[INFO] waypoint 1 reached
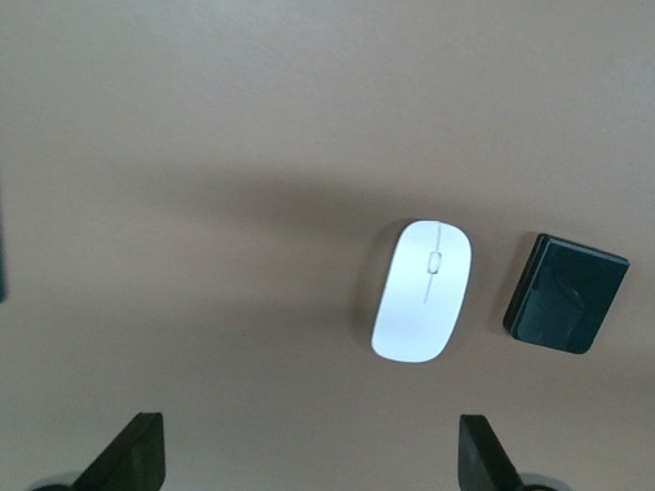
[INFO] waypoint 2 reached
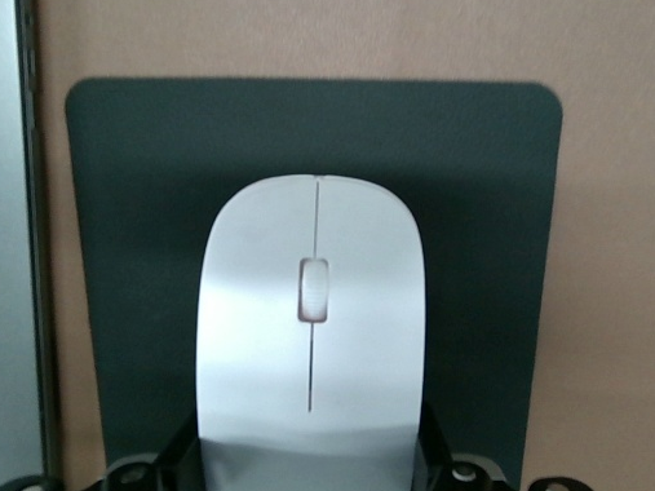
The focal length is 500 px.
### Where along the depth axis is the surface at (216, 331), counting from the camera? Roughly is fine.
12 cm

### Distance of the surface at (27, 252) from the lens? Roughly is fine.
17 cm

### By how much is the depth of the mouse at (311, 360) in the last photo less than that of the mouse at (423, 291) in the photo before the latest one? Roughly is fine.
24 cm

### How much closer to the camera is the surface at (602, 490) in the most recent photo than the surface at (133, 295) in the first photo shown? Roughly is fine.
17 cm

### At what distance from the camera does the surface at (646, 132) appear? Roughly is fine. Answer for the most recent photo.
16 cm

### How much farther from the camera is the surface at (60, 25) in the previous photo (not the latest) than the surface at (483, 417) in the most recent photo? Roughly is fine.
12 cm

